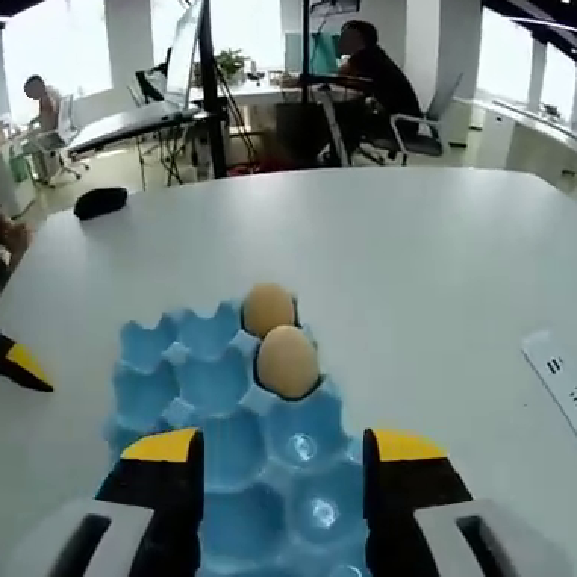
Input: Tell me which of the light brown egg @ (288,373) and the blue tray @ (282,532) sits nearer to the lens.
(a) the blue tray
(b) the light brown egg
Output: (a)
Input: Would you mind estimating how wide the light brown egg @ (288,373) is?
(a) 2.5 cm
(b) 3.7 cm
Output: (b)
